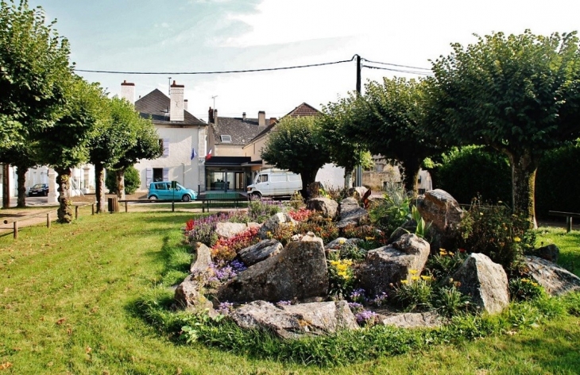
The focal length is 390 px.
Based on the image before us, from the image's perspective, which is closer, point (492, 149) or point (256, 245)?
point (256, 245)

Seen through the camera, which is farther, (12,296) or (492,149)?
(492,149)

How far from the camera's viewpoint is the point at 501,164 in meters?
17.0

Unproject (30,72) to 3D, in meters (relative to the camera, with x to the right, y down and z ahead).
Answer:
(-6.02, -2.66, 9.06)

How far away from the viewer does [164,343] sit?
423cm

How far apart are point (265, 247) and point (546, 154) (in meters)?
13.2

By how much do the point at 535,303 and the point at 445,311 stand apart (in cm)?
126

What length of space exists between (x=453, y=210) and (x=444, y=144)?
6378mm

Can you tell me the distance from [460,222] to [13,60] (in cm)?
981

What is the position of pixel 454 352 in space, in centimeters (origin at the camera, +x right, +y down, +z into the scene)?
(162, 162, 384)

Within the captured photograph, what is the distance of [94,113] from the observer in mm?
13555

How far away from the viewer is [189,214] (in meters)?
17.3

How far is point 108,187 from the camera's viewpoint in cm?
3294

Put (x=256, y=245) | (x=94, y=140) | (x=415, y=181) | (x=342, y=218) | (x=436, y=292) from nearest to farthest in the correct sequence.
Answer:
1. (x=436, y=292)
2. (x=256, y=245)
3. (x=342, y=218)
4. (x=415, y=181)
5. (x=94, y=140)

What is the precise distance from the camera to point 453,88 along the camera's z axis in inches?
404

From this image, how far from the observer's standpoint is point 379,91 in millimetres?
14219

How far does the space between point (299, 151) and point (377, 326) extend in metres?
17.4

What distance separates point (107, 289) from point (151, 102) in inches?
1494

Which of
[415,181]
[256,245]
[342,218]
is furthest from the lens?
[415,181]

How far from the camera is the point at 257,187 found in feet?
93.8

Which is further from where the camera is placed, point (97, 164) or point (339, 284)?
point (97, 164)

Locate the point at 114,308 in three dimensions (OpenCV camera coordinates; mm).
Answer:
(-2313, 1600, 5160)

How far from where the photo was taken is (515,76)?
8508 millimetres
